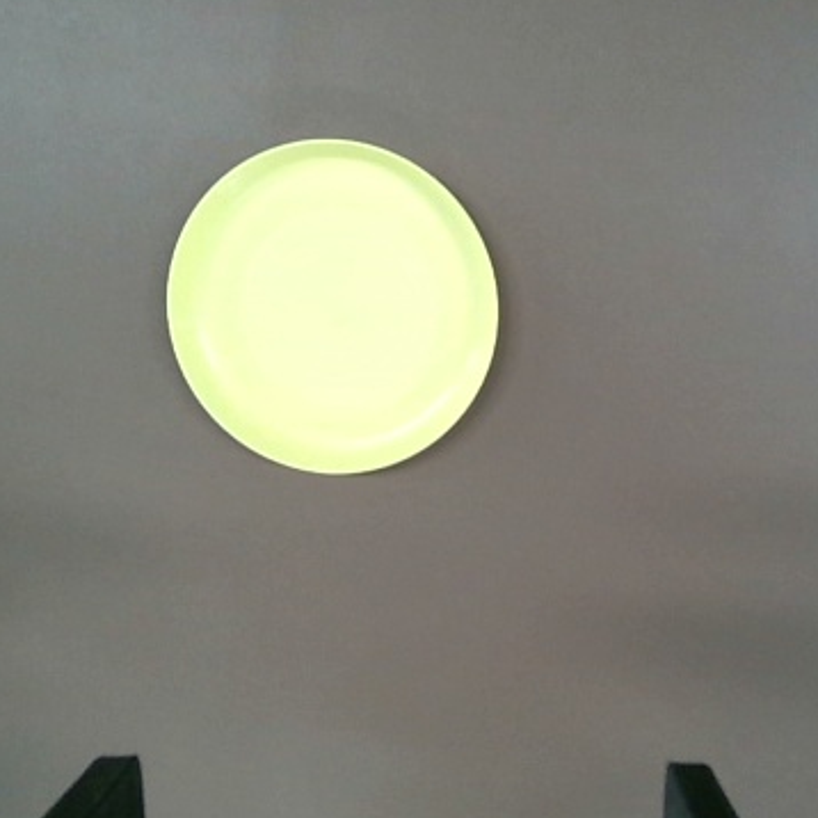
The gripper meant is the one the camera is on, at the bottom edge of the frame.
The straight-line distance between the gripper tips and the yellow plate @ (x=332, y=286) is 384 millimeters.
